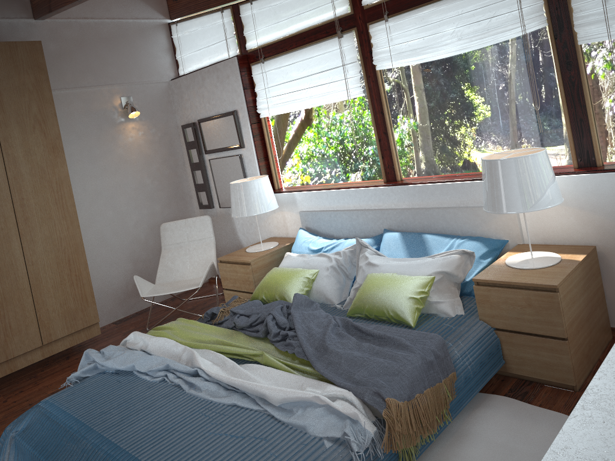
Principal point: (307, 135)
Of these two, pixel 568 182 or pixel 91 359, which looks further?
pixel 91 359

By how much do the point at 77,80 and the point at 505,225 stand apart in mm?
3925

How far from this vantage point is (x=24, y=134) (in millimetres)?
3985

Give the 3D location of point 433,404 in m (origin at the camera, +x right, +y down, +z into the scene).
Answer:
(0.52, 1.10, 2.15)

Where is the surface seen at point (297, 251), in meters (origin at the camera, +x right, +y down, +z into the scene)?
(-0.08, 0.90, 4.07)

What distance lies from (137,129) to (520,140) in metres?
3.65

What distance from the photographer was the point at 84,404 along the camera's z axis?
263 cm

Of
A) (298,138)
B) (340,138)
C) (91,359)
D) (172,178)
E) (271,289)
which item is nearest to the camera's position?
(91,359)

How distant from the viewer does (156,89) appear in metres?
5.48

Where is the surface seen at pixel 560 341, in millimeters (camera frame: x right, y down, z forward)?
(1180, 962, 2448)

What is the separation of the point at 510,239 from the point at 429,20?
4.90 feet

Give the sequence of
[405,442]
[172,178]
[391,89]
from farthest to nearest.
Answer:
[172,178]
[391,89]
[405,442]

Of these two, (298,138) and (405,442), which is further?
(298,138)

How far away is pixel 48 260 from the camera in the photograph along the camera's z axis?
3995 mm

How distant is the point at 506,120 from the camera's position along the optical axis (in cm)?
326

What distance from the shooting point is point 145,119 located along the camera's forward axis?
534 cm

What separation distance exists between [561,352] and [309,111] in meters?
2.59

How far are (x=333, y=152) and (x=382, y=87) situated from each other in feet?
2.44

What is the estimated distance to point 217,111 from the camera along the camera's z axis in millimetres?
5073

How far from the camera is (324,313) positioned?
287 cm

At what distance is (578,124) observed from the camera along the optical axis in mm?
2967

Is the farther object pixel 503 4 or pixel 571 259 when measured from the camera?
pixel 503 4

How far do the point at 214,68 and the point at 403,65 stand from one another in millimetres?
2063
